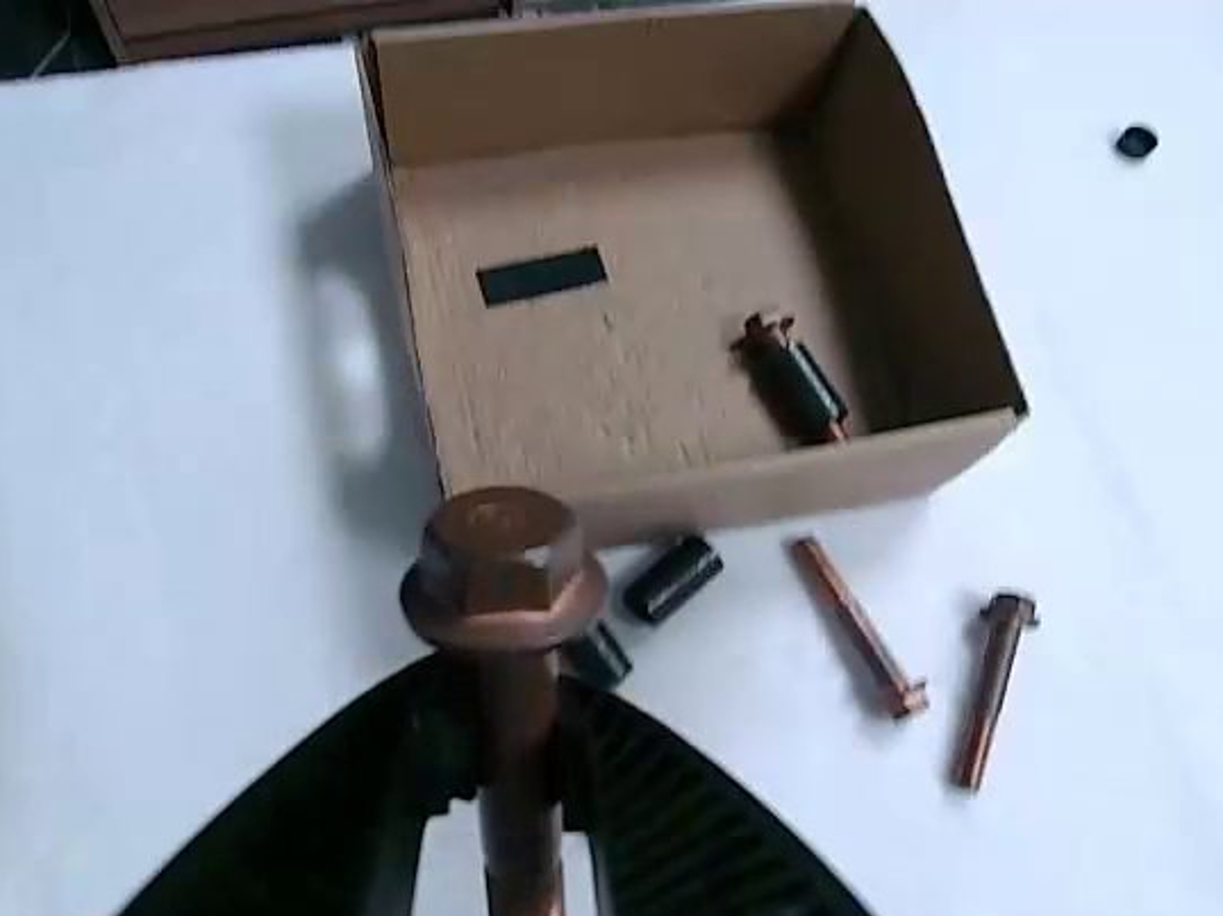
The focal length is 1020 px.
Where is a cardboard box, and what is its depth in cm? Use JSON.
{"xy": [739, 153], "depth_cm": 43.1}
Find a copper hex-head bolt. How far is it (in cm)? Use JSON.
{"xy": [503, 585], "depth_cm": 11.2}
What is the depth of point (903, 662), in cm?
36.2
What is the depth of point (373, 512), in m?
0.366
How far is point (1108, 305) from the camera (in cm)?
42.2
